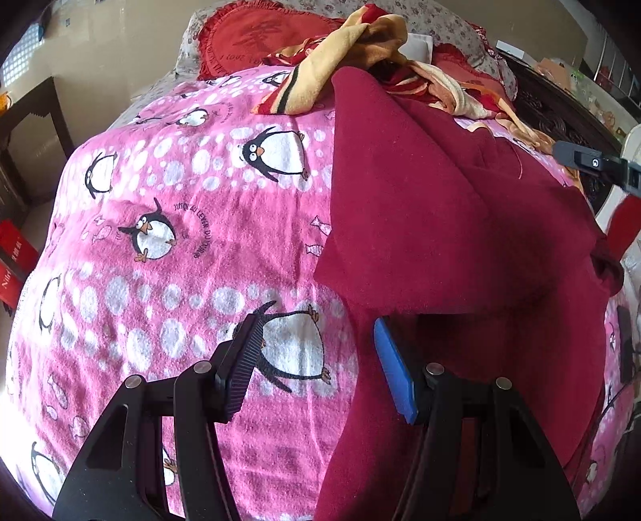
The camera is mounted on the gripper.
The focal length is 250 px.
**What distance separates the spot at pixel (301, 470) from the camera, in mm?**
94

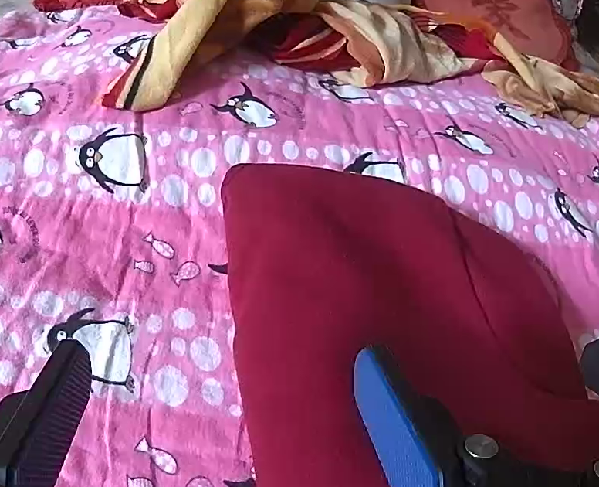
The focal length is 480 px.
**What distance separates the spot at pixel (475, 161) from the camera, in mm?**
362

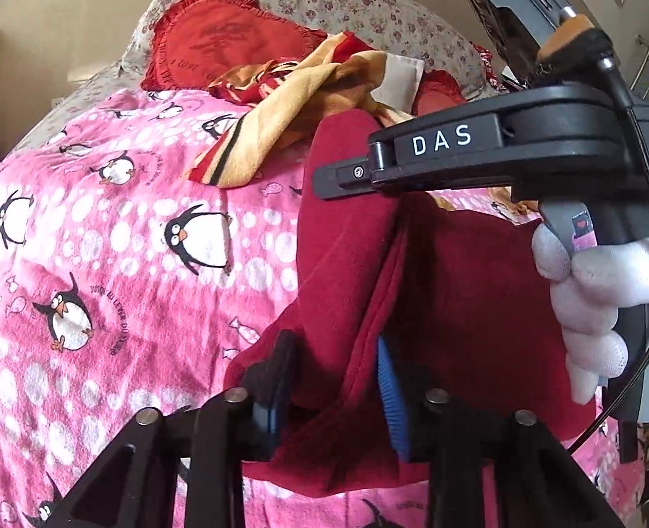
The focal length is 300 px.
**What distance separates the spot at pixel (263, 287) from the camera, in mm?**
203

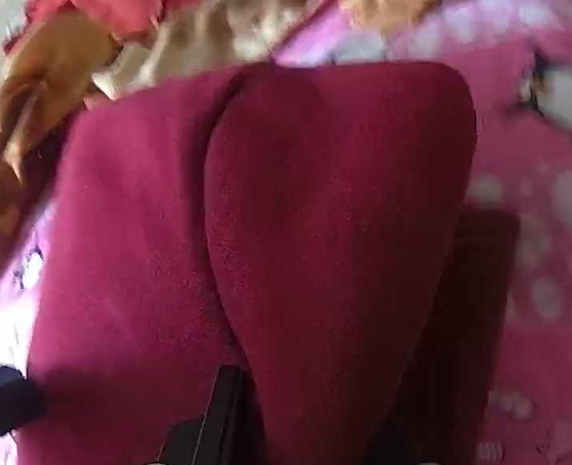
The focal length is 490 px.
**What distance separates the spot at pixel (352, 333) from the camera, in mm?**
100

